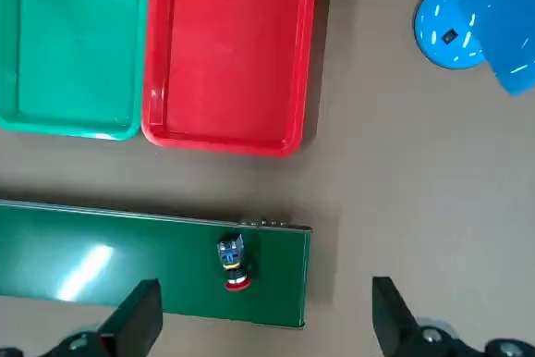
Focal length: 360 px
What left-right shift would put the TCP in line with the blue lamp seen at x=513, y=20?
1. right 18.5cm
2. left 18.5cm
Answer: 1.
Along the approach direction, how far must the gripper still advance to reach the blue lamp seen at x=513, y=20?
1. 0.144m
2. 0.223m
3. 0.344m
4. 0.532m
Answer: 1.
